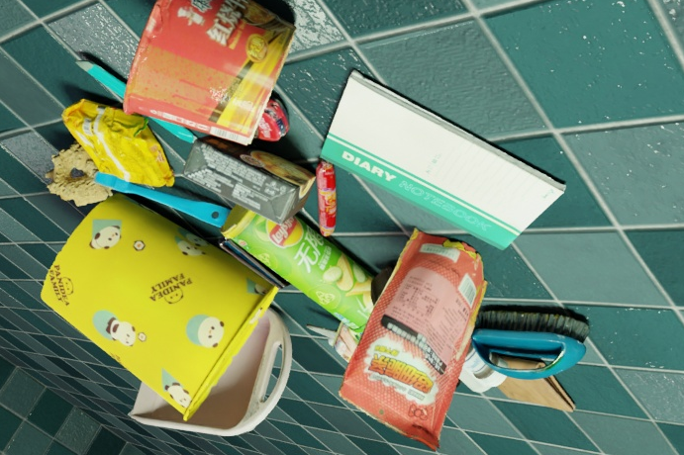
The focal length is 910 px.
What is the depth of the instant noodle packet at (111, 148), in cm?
107.5
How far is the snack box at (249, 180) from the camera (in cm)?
93.9
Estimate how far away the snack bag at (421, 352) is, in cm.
92.6
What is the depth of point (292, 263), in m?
1.039
